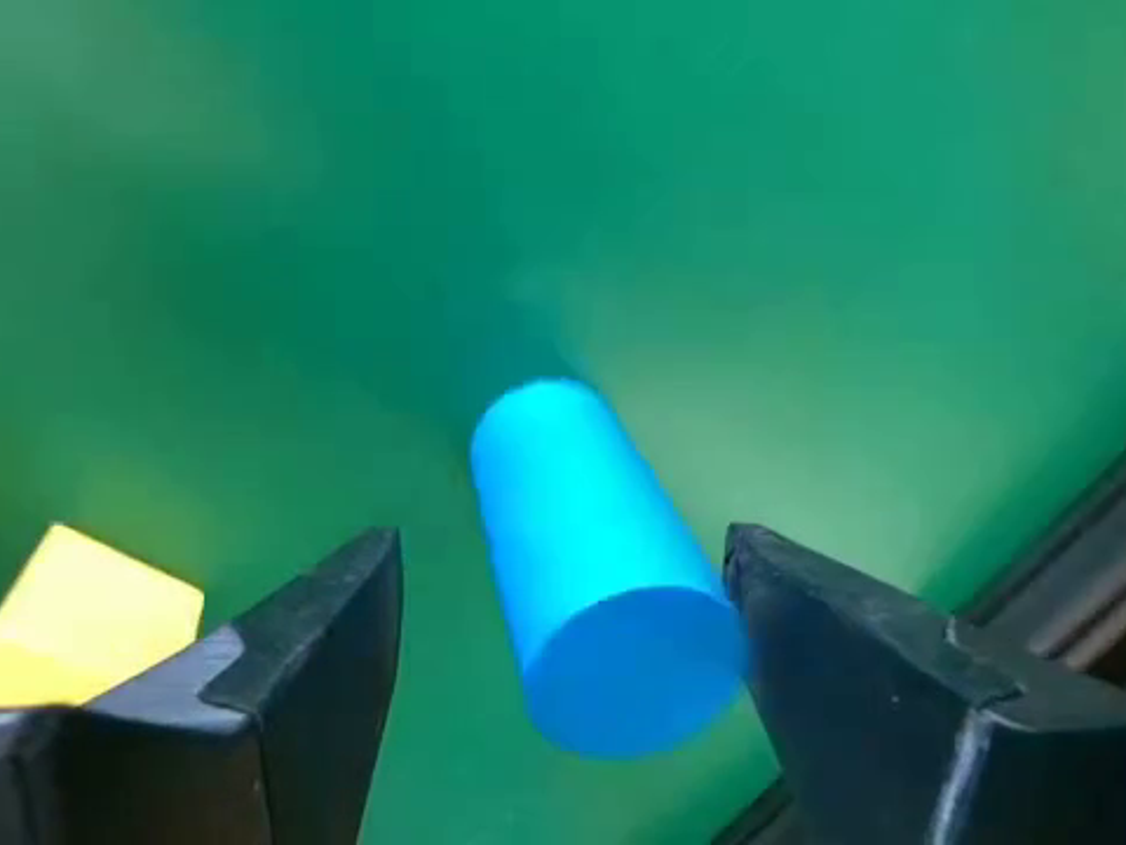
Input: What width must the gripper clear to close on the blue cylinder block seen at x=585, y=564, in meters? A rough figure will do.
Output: About 0.03 meters
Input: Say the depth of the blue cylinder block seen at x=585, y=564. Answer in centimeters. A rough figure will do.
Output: About 9 centimeters
